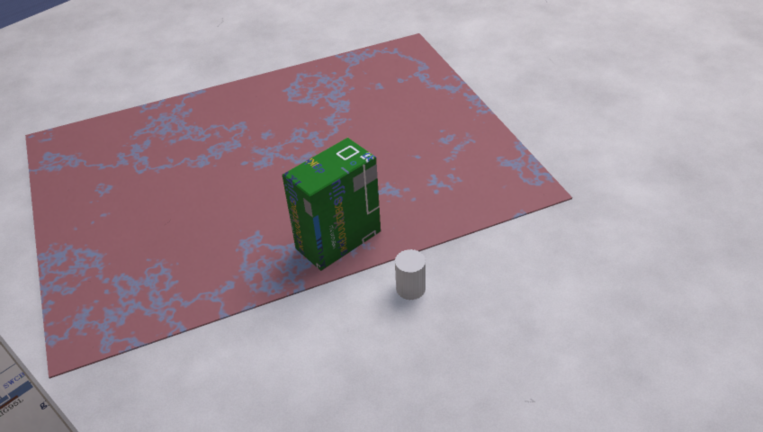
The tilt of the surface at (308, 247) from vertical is 0°.
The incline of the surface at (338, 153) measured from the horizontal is 0°.
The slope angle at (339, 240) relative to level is 90°.
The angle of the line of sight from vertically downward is 46°.
